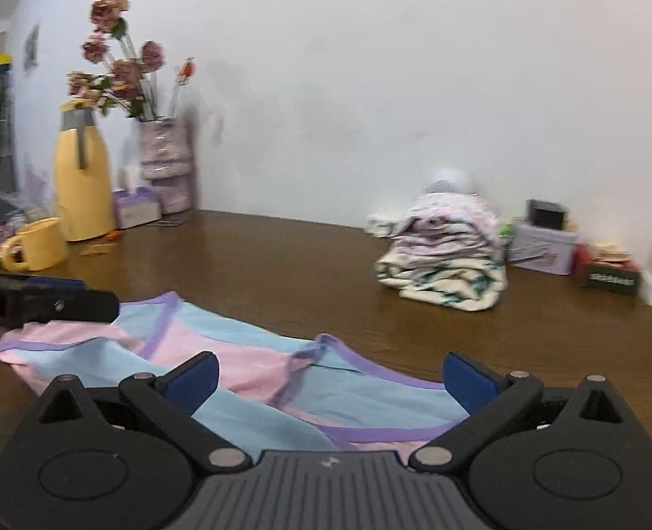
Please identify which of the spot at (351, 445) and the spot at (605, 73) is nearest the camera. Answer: Closer: the spot at (351, 445)
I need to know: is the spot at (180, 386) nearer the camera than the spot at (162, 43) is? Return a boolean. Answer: true
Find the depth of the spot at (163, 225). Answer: The depth is 72.0 cm.
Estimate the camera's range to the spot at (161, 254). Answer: I'd estimate 55.2 cm.
